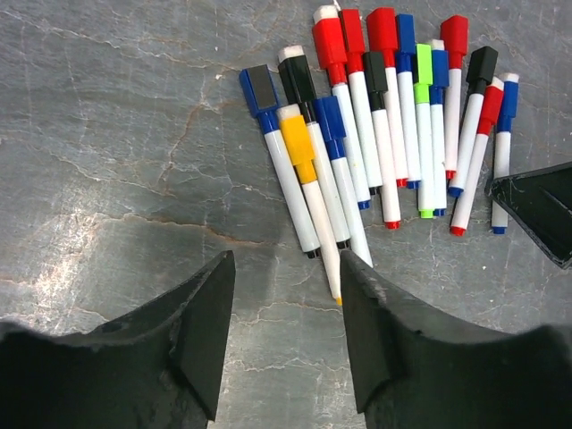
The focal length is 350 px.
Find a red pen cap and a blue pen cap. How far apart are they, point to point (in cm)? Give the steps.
Red pen cap: at (328, 35), depth ≈ 18.8 cm
Blue pen cap: at (326, 106), depth ≈ 18.8 cm
Gap across the image ≈ 3.9 cm
Depth gap = 18.8 - 18.8 = 0.0 cm
Distance = sqrt(gap across the image^2 + depth gap^2) = sqrt(3.9^2 + 0.0^2) = 3.9 cm
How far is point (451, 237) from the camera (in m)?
0.24
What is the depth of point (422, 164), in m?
0.22
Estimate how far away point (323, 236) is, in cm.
19.1
